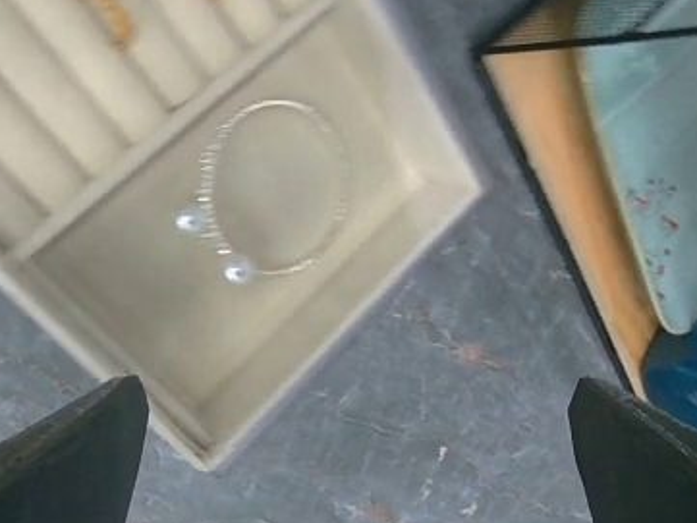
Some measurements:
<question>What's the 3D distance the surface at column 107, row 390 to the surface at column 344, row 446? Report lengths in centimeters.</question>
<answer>The Euclidean distance from the surface at column 107, row 390 to the surface at column 344, row 446 measures 25.9 centimeters.</answer>
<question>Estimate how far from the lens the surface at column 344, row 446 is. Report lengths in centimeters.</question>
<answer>The surface at column 344, row 446 appears at a camera distance of 37.8 centimeters.</answer>
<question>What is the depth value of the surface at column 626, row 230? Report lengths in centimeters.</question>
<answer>The camera sees the surface at column 626, row 230 at a depth of 42.8 centimeters.</answer>
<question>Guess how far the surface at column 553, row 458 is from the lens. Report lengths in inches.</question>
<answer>The surface at column 553, row 458 lies at roughly 18.4 inches from the camera.</answer>
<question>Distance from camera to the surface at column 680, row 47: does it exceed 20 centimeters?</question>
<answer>yes</answer>
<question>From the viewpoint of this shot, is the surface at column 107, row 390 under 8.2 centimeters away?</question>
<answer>no</answer>
